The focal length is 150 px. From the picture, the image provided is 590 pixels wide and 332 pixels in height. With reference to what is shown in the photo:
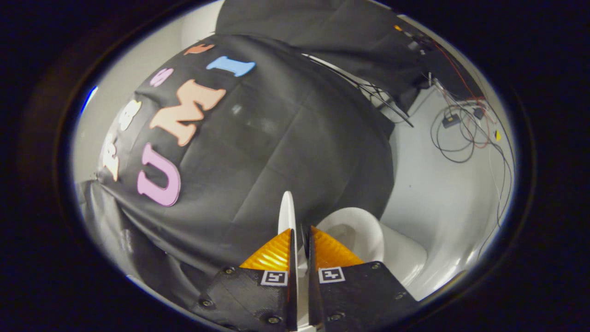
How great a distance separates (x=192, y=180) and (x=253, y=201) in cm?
33.4

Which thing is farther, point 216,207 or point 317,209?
point 317,209

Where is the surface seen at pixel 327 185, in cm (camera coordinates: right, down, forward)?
(15.4, 7.6, 75.9)

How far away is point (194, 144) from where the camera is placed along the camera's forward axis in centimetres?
61.1

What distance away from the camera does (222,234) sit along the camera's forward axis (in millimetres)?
649

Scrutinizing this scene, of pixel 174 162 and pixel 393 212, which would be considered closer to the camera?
pixel 174 162

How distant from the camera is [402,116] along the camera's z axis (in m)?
0.874

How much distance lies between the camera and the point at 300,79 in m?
0.715

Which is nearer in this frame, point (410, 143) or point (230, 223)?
point (230, 223)

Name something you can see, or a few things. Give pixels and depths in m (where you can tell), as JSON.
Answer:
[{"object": "white toilet lid", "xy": [287, 213]}, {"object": "pale floor", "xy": [438, 193]}, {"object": "black booth cloth", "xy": [258, 152], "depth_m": 0.690}]

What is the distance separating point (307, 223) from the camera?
733 millimetres

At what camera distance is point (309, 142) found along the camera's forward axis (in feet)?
2.417

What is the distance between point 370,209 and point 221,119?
1.016 meters

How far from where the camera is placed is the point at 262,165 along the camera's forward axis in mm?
694

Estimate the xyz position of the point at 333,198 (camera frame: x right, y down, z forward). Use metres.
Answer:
(0.190, 0.156, 0.768)

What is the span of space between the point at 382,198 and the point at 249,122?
3.053ft

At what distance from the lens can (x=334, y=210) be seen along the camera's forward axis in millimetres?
769

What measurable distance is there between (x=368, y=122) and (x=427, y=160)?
1.543 ft
